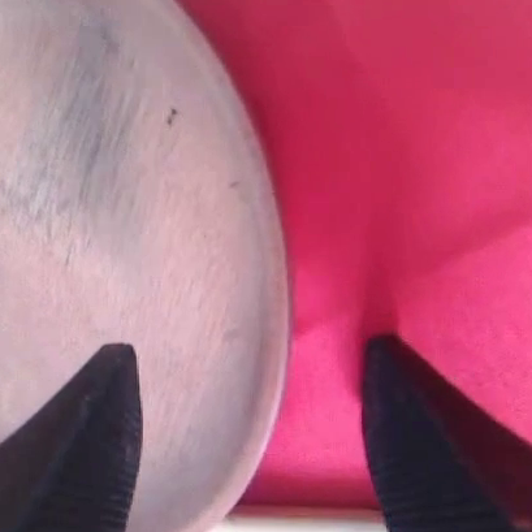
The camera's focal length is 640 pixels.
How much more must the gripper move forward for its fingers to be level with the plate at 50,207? 5 centimeters
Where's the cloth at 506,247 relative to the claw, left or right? right
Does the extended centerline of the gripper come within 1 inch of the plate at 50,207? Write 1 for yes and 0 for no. 0
